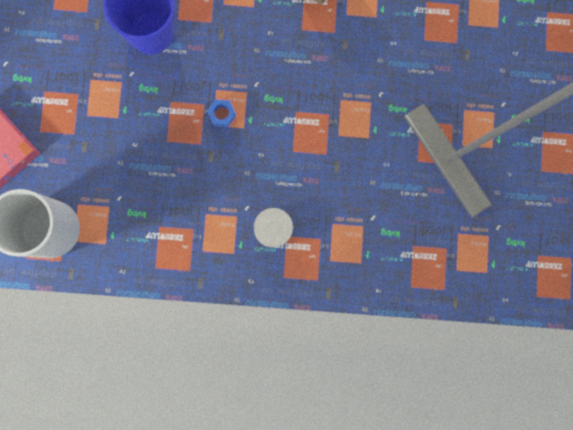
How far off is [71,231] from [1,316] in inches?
32.74

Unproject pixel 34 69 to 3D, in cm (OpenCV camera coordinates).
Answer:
(-33.3, -19.2, 84.1)

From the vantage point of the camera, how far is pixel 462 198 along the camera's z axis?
2.762 feet

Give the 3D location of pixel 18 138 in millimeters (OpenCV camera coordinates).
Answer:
(-339, -97, 805)

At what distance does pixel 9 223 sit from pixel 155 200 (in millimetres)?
178

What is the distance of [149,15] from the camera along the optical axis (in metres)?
0.850

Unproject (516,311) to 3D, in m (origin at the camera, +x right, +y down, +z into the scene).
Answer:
(0.300, 0.126, 0.844)

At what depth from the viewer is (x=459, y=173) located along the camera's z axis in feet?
2.770

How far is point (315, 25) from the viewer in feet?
2.837

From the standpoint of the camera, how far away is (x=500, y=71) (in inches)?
34.31

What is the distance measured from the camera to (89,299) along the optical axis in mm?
1499

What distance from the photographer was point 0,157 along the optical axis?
0.802 metres

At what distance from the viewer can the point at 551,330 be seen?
1.546 meters

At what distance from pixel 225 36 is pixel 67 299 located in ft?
2.911

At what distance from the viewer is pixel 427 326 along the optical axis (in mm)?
1532
